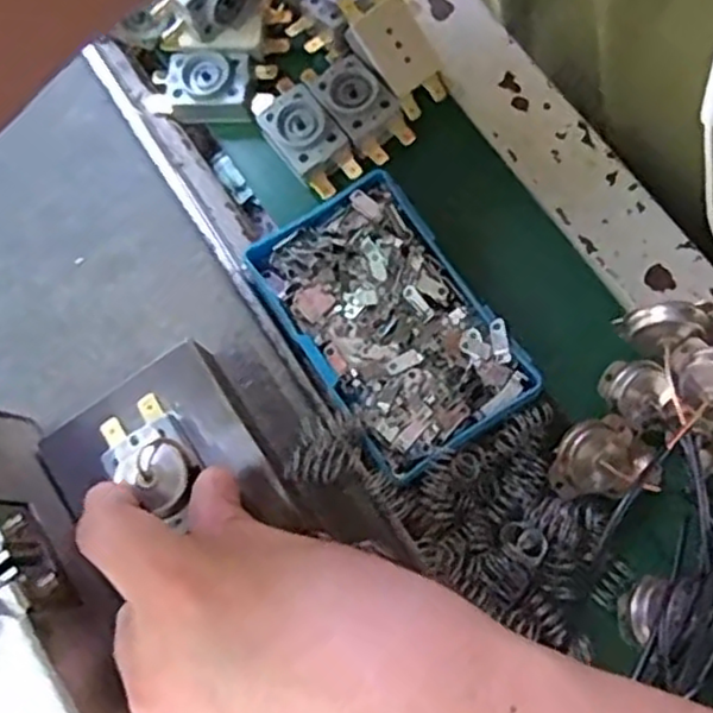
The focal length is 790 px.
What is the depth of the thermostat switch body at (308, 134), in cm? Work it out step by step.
Endpoints: (255, 106), (328, 198)
True size ≈ 5.3 cm
Size in the image = √((328 − 255)² + (198 − 106)²) = 117 px
Depth = focal length × true size ÷ size in the image = 790 × 5.3 ÷ 117 = 35.8 cm
